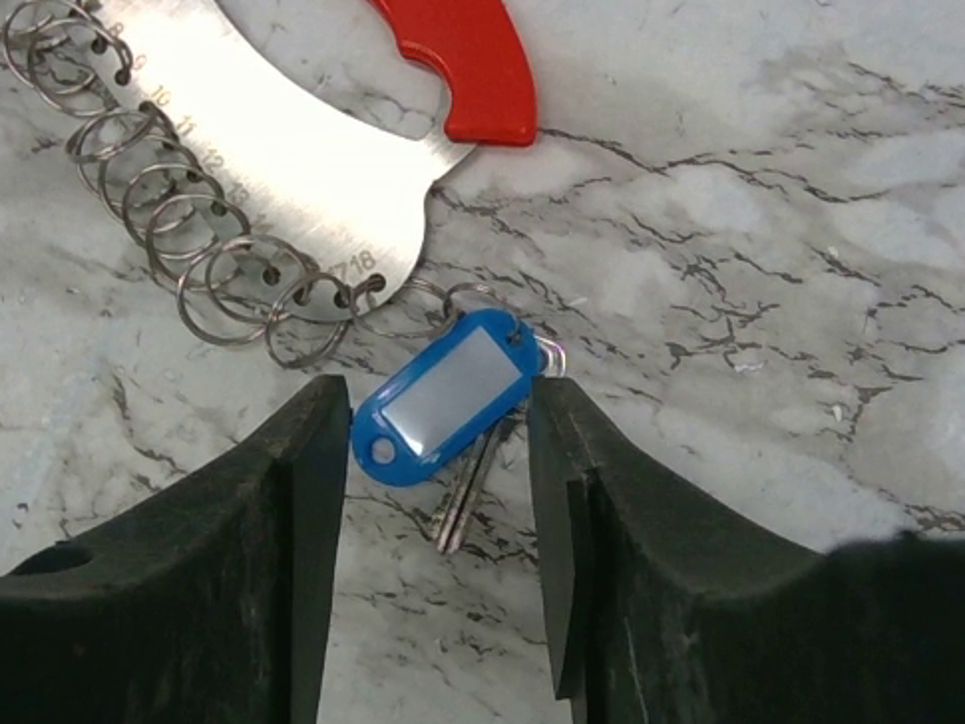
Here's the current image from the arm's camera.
Would pulling the grey coil to the left bring it closer to the centre of the photo?
(A) no (B) yes
Answer: (A) no
Scanning this photo from top to bottom, which do you reach first, the grey coil or the small blue key near x=458, y=388?
(A) the grey coil (B) the small blue key
Answer: (A) the grey coil
If this photo were flipped vertically, top to bottom, would the grey coil be on the left or right side of the small blue key near x=458, y=388?
(A) right (B) left
Answer: (B) left
After a quarter turn clockwise of the image, which of the small blue key near x=458, y=388 or the grey coil lies closer to the left edge?
(A) the small blue key (B) the grey coil
Answer: (A) the small blue key
